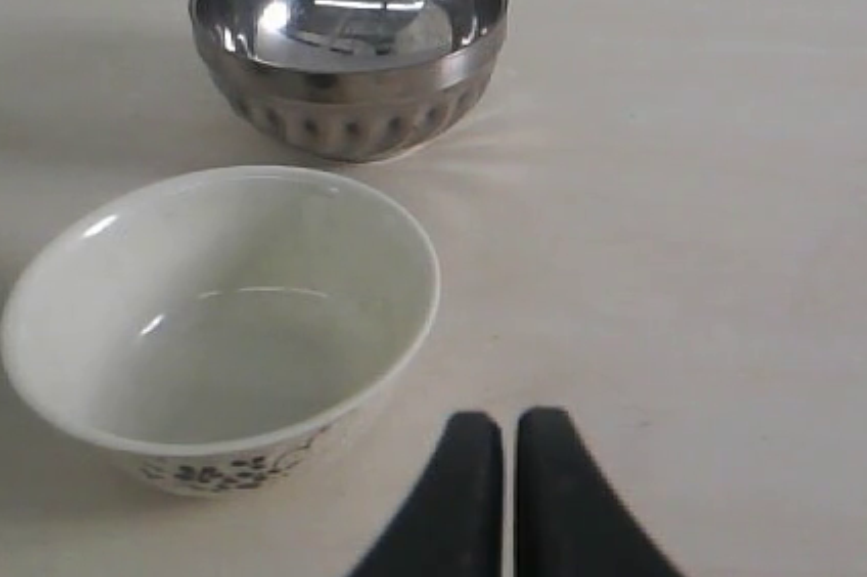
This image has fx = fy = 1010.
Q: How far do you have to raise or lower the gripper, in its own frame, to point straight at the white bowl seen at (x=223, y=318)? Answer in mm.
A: The gripper's vertical error to the white bowl seen at (x=223, y=318), expressed in its own frame, is 92 millimeters down.
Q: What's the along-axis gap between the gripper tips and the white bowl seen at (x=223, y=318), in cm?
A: Around 23.0 centimeters forward.
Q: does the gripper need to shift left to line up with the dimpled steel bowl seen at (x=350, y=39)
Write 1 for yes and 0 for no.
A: 1
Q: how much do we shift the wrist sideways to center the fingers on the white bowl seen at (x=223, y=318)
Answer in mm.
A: Roughly 103 millimeters left for the white bowl seen at (x=223, y=318).
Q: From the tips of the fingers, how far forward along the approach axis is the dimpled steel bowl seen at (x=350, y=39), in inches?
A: 14.8 inches from the fingertips.
